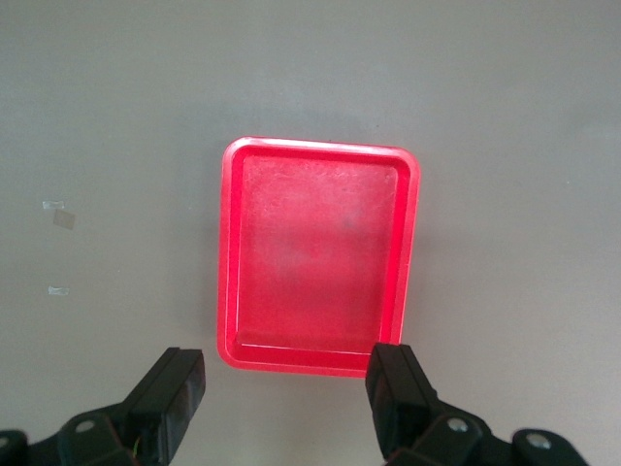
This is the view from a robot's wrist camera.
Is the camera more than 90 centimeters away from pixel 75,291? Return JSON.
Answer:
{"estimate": false}
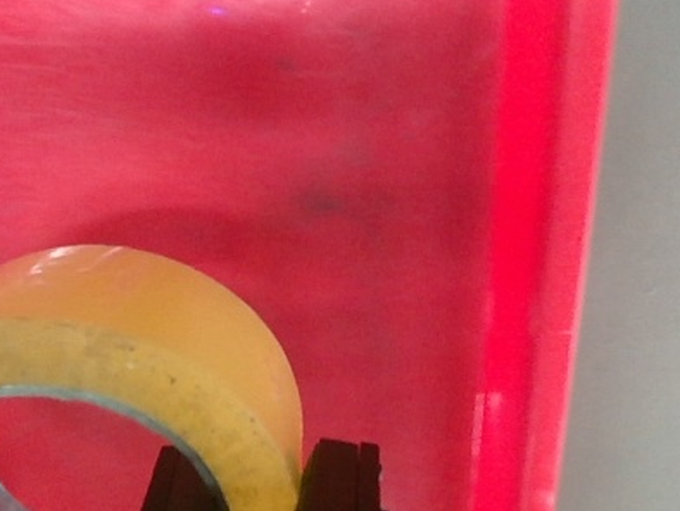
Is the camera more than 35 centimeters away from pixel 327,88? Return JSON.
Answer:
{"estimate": false}
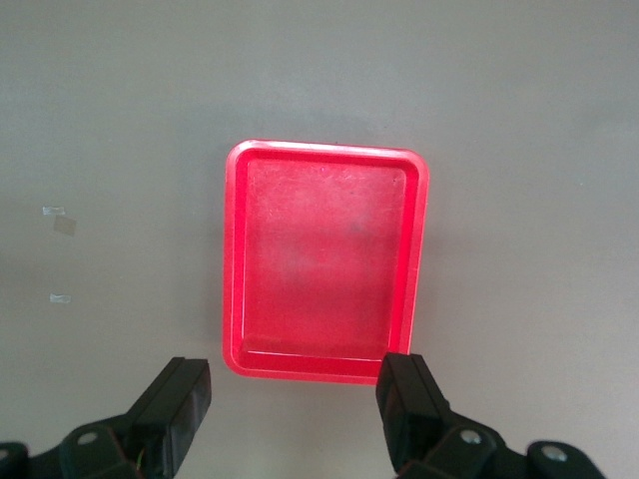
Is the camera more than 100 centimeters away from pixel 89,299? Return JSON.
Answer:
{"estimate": false}
